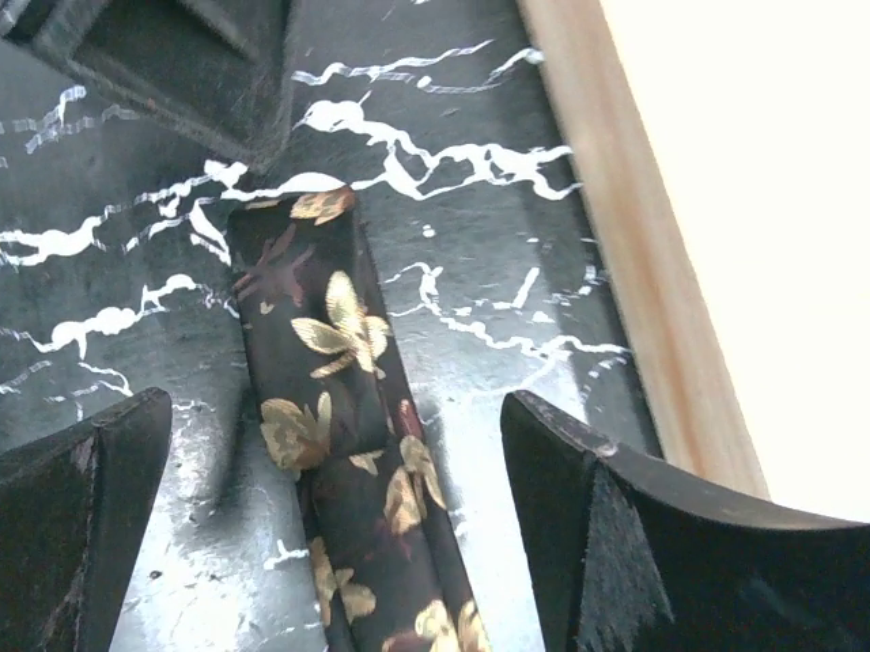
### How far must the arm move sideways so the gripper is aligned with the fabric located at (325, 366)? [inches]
Left 0.1 inches.

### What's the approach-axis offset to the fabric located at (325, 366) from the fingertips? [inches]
0.5 inches.

